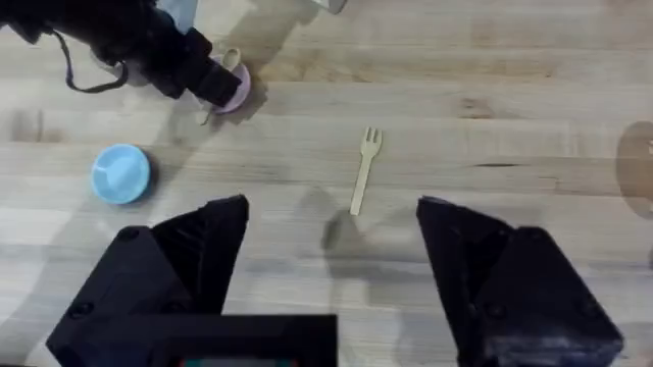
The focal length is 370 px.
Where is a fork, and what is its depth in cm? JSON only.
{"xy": [372, 138], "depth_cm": 46.8}
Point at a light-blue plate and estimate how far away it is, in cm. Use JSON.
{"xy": [120, 166], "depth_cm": 48.9}
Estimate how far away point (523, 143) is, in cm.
45.4
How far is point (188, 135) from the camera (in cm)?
49.1
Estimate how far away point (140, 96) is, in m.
0.505
